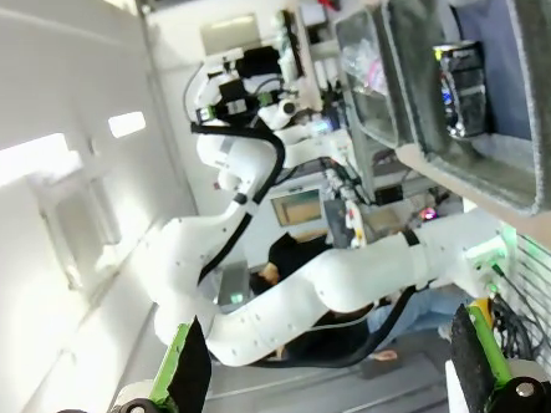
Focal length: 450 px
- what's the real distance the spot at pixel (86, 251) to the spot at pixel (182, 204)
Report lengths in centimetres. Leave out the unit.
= 313
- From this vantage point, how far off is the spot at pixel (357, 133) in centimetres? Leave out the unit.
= 233
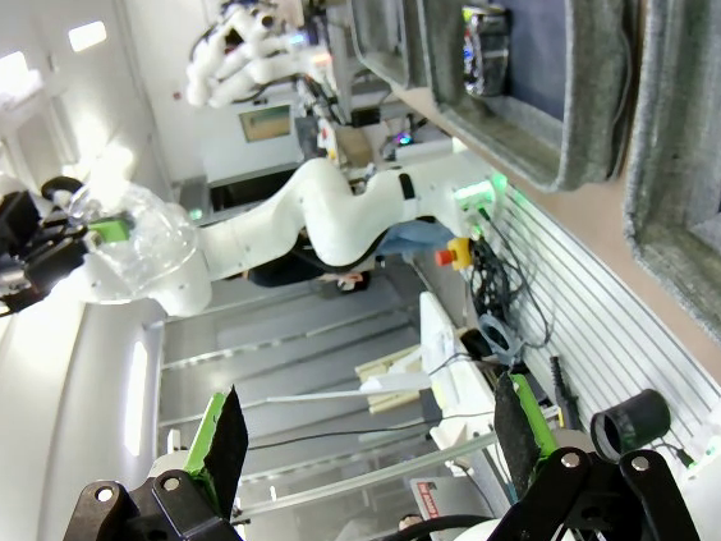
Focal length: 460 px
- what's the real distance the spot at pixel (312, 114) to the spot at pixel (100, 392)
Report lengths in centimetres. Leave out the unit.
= 232
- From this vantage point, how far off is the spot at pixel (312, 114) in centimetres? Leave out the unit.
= 275
